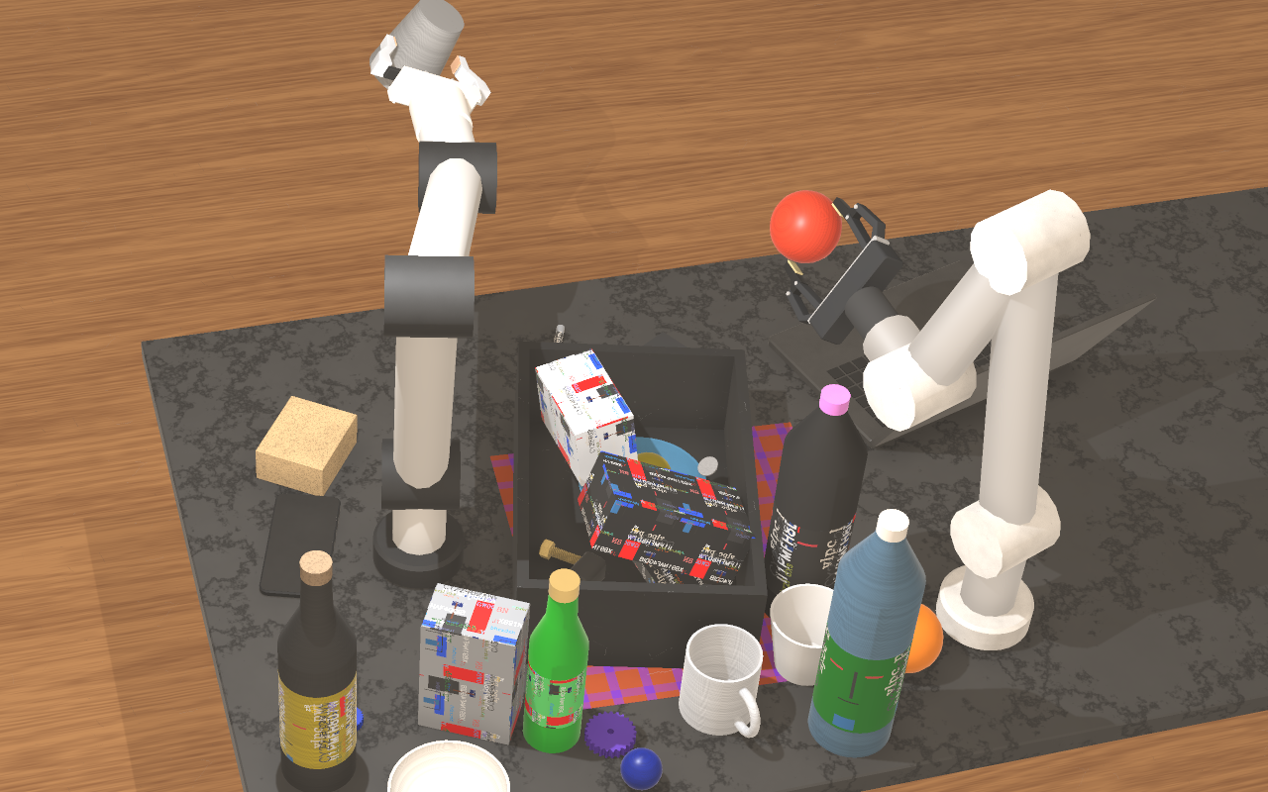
how far away is the box @ (665,519) from the camera in this shot
No need to be exact. Tell me briefly. It's 8 feet away.
Which is closer to the camera if you compare point (473,53) and the cup @ (799,631)? Tell me briefly. Should be the cup @ (799,631).
the depth at point (910,284)? No need to be exact. Tell me briefly. Depth: 10 feet.
how far away is point (995,237) from the camera in this shot
No need to be exact. Tell me briefly. Estimated at 8 feet.
Along the viewing direction, how far away is point (853,332)? No need to be exact. Tell me briefly. Around 10 feet.
What's the depth to point (556,595)? No need to be exact. Tell me briefly. Its depth is about 8 feet.
Is point (846,233) more in the foreground than point (604,566)? Reply YES or NO. NO
